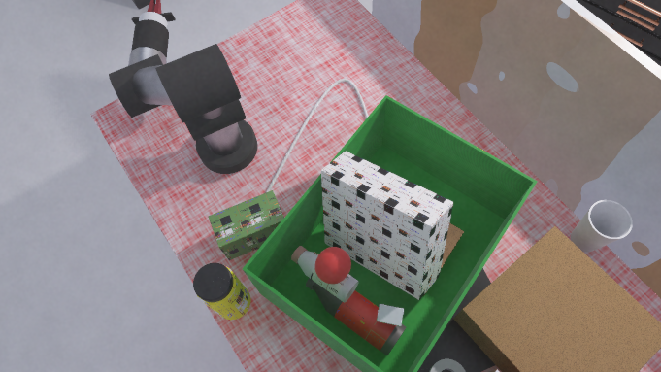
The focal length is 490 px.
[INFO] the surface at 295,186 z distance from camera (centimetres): 100.9
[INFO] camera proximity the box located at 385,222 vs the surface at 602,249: box located at 385,222
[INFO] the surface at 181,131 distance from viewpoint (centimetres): 107.7
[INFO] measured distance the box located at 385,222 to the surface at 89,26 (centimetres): 197.3
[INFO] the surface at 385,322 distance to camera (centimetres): 79.6
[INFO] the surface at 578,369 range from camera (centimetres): 75.8
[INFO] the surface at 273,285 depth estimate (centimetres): 91.8
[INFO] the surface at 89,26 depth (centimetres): 218.6
